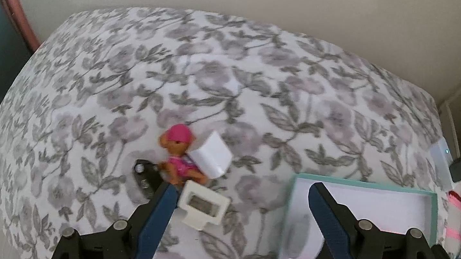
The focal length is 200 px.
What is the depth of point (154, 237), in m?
0.074
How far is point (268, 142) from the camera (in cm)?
26.4
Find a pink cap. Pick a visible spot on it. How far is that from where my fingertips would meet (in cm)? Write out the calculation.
Where the fingertips would meet: at (240, 183), depth ≈ 13.1 cm
Pink cap: at (180, 132), depth ≈ 22.6 cm
Ahead = object depth − fingertip depth = 22.6 − 13.1 = 9.5 cm
Right of the fingertips ≈ -7.1 cm
Down from the fingertips ≈ -3.4 cm
Straight-line distance = √(ahead² + right² + down²) = √(9.5² + (-7.1)² + (-3.4)²) = 12.3 cm
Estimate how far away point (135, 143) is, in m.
0.252
